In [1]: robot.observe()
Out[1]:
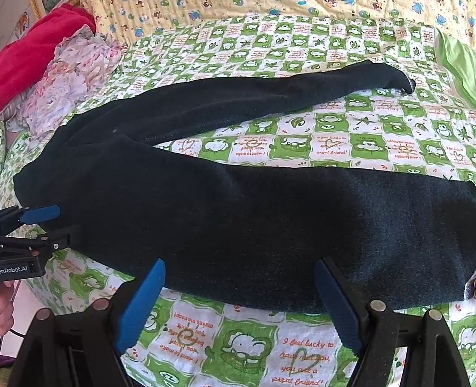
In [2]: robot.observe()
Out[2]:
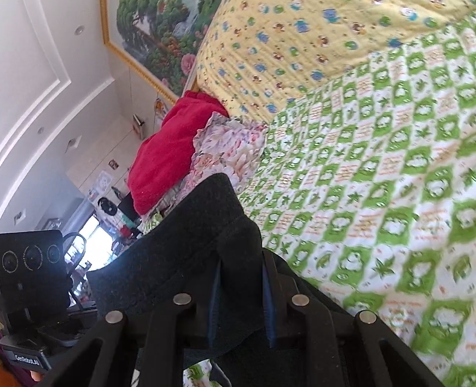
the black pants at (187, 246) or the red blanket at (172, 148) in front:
black pants
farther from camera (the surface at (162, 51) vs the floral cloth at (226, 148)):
surface at (162, 51)
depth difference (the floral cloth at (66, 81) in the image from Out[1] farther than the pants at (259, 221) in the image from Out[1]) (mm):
307
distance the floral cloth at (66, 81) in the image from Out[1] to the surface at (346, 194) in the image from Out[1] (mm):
770
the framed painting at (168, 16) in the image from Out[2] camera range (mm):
870
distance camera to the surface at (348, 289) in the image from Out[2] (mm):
189
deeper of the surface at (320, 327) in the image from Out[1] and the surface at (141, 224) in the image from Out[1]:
surface at (141, 224) in the image from Out[1]
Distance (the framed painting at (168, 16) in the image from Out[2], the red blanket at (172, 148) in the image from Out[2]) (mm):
787
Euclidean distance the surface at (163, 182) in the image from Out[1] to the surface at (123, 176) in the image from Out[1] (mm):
59
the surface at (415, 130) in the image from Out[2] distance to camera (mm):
230
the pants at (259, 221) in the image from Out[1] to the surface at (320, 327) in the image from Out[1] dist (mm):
87
